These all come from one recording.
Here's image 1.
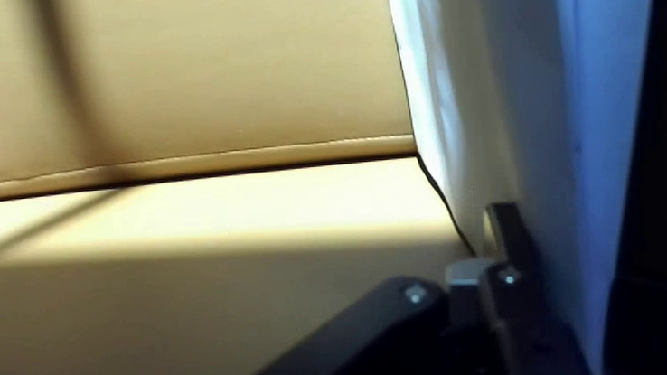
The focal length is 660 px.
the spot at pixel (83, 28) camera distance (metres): 0.37
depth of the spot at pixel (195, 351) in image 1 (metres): 0.21
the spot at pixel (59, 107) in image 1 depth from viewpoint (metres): 0.41
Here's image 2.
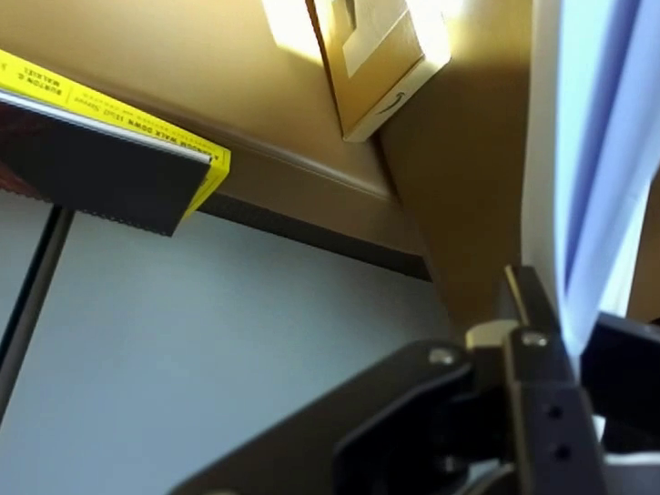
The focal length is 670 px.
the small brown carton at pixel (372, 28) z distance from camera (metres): 0.65
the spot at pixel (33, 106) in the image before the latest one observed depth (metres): 0.41
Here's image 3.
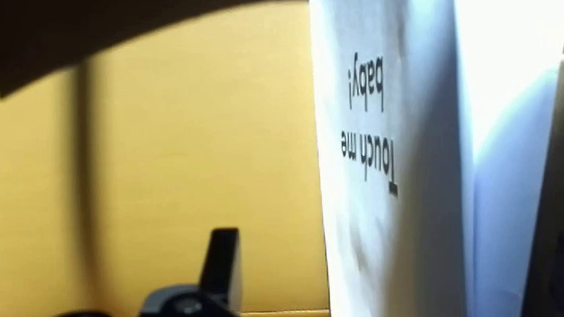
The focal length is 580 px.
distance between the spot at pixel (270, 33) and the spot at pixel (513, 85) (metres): 0.24
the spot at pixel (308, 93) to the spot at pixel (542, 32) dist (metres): 0.23
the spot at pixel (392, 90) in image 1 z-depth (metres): 0.36
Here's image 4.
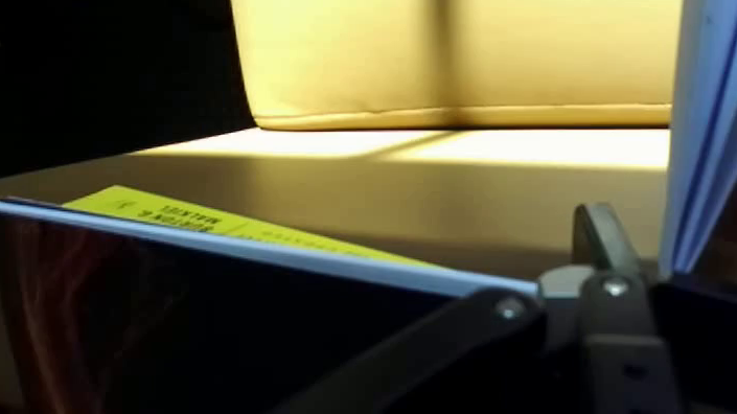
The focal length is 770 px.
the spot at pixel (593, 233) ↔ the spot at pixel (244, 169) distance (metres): 0.30
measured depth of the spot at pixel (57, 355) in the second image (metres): 1.96
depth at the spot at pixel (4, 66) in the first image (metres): 0.40
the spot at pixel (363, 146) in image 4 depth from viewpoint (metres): 0.48
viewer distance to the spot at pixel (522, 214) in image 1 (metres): 0.15
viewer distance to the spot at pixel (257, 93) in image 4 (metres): 0.59
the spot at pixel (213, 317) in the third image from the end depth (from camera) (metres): 2.16
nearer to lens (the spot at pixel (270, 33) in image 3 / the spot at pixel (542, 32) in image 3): spot at pixel (542, 32) in image 3
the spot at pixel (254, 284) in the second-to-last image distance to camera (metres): 0.43
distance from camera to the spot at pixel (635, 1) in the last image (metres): 0.41
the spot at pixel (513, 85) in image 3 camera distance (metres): 0.17
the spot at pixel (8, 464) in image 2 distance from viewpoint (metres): 1.82
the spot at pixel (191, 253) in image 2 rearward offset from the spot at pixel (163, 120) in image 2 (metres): 1.61
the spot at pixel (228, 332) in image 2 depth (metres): 2.16
